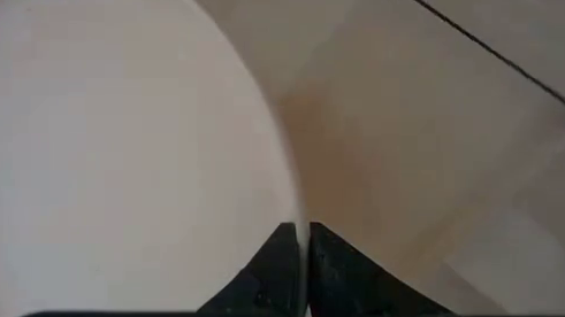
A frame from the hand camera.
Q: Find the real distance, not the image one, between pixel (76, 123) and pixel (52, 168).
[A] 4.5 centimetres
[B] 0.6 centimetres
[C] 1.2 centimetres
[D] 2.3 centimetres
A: [D] 2.3 centimetres
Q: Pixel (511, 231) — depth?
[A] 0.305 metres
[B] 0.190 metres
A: [B] 0.190 metres
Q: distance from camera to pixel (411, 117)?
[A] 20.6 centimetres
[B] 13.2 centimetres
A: [A] 20.6 centimetres
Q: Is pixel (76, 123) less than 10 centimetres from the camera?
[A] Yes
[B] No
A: [B] No
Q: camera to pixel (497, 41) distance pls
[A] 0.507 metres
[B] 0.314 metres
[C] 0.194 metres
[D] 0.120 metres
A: [C] 0.194 metres
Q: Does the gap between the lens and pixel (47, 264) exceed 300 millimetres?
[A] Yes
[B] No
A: [B] No
